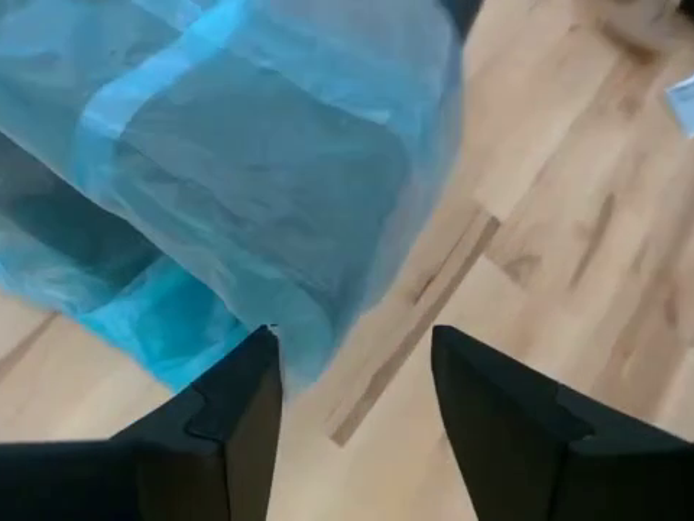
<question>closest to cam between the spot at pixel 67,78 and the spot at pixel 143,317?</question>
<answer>The spot at pixel 67,78.</answer>
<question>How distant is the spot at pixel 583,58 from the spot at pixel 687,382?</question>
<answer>27.9 cm.</answer>
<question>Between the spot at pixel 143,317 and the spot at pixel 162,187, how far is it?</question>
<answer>16.7 cm.</answer>
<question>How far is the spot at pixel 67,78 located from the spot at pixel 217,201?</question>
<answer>4.3 cm.</answer>
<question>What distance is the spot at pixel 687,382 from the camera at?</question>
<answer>36.1 cm.</answer>
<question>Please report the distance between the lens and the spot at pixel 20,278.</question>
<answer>24.4 cm.</answer>
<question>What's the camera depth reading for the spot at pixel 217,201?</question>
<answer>10.7 cm.</answer>
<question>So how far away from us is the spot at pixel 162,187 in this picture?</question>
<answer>10.3 cm.</answer>
